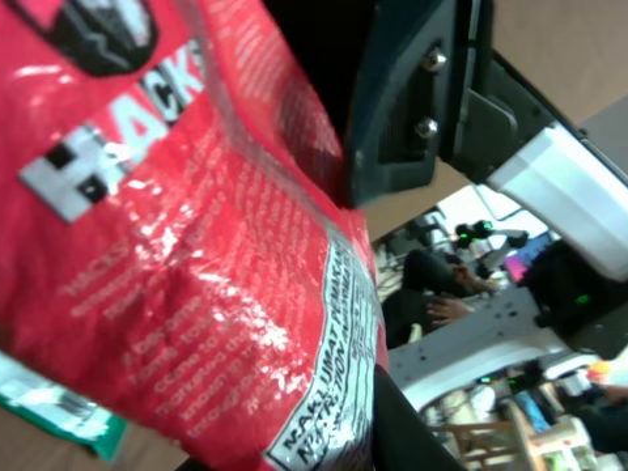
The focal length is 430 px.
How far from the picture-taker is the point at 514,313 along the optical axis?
0.410 m

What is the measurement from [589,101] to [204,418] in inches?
38.03

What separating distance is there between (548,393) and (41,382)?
2552mm

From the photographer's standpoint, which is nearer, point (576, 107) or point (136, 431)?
point (136, 431)

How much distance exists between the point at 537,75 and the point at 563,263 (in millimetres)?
545

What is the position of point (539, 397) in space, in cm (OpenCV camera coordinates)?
(99.5, 71.2, 184.8)

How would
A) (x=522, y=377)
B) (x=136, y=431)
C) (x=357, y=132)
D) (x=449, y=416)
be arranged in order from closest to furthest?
1. (x=357, y=132)
2. (x=136, y=431)
3. (x=522, y=377)
4. (x=449, y=416)

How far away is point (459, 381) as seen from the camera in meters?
0.436

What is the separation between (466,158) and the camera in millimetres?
241

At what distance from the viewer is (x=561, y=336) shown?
373mm

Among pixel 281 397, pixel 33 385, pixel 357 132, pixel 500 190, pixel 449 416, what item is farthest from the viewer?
pixel 449 416

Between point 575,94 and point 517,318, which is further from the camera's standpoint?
point 575,94

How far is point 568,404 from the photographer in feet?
7.795

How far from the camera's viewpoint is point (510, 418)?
5.020 feet

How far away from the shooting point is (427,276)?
2.132 metres

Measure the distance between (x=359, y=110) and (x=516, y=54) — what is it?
2.732 feet

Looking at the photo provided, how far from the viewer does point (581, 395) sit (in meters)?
2.497

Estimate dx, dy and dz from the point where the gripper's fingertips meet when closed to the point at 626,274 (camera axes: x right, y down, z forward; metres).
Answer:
(0.252, -0.003, 0.242)

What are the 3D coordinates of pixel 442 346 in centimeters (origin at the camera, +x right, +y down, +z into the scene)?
(13.5, 11.6, 44.5)

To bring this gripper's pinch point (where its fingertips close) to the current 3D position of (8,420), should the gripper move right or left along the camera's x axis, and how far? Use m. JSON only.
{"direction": "left", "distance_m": 0.234}

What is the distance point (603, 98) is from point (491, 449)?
2.308 metres

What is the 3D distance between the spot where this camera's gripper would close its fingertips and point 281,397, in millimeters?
35

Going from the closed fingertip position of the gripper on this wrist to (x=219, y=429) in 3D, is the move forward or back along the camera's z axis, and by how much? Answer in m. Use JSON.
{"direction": "back", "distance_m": 0.038}

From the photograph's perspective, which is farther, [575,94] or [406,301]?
[406,301]

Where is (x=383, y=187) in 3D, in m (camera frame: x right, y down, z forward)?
(0.020, -0.013, 0.119)

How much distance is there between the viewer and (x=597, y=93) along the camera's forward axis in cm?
79.4

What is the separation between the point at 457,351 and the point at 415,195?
0.610 meters
